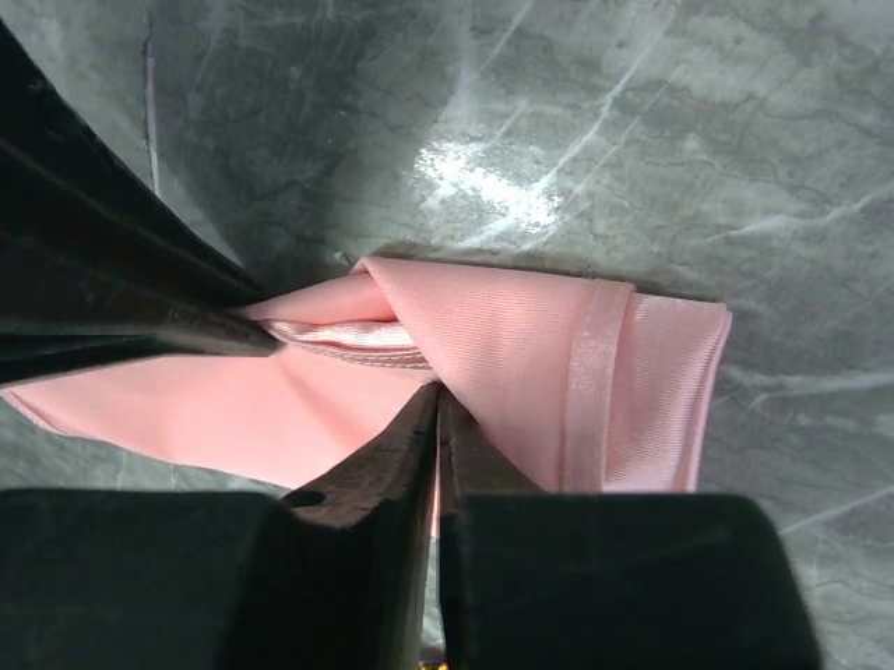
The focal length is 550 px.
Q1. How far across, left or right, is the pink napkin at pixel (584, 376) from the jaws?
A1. 1 inch to the right

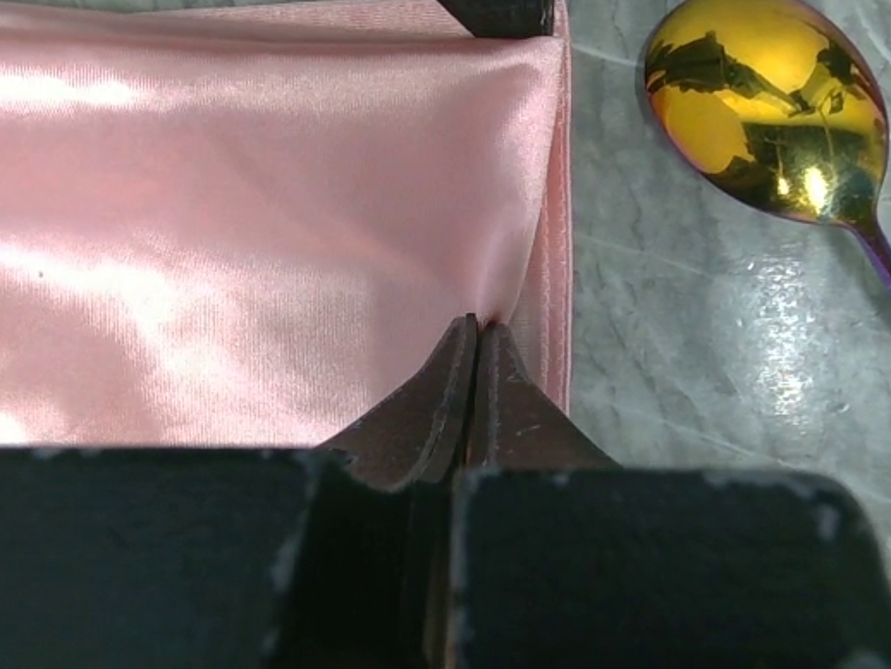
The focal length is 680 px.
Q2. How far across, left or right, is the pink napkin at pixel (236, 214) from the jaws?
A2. 2 inches to the left

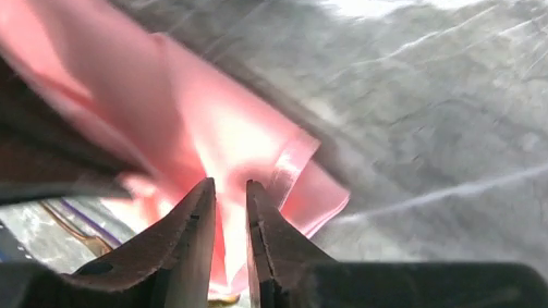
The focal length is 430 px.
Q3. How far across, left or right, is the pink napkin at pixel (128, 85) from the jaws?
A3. 2 inches to the left

